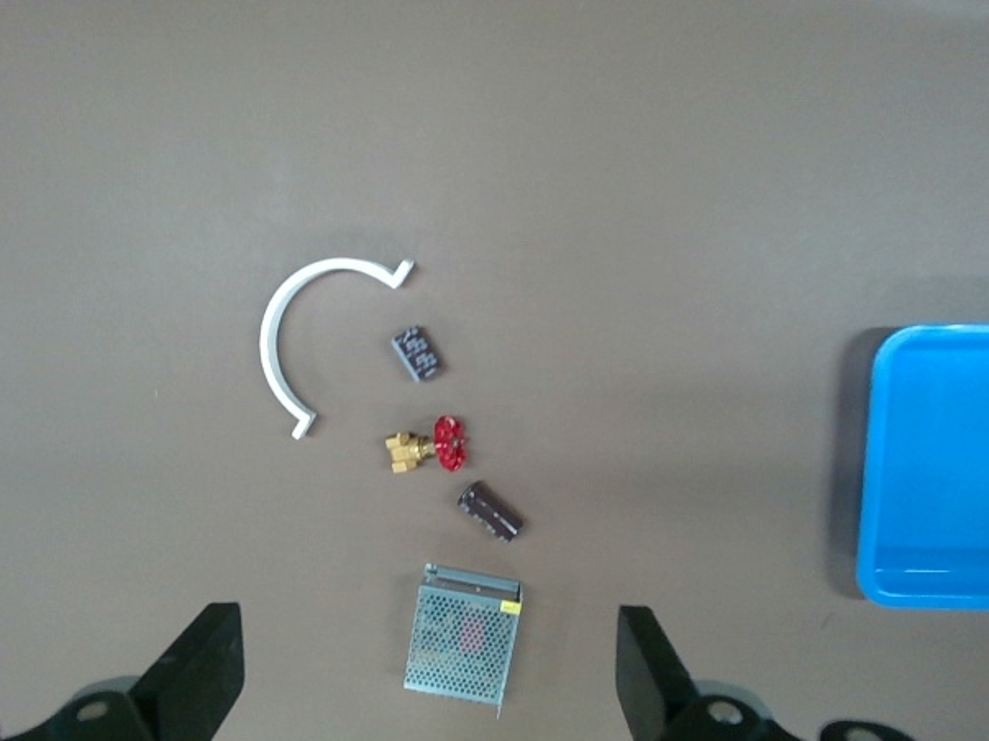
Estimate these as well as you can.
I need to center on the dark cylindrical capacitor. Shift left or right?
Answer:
Right.
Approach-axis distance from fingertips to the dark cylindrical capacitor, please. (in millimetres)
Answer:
440 mm.
